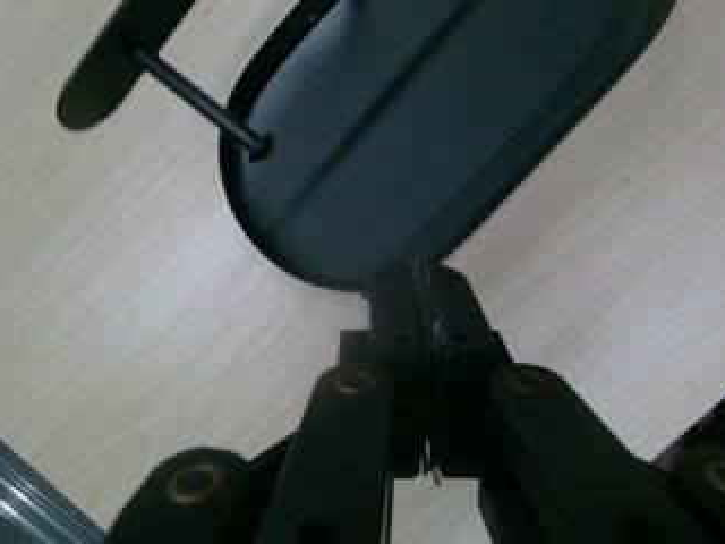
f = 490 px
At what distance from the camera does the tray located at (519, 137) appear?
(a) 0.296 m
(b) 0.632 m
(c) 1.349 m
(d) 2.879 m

a

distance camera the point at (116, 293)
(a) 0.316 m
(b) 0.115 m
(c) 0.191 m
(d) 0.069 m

a

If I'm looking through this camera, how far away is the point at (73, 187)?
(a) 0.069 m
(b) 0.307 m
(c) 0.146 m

b

